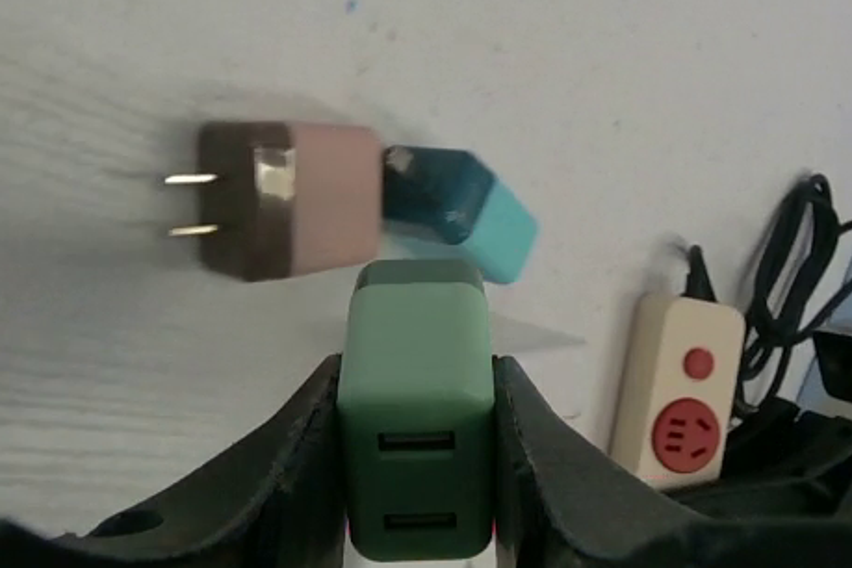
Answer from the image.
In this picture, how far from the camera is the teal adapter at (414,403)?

114mm

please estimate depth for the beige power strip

351mm

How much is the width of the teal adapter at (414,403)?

24mm

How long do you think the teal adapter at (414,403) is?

56mm

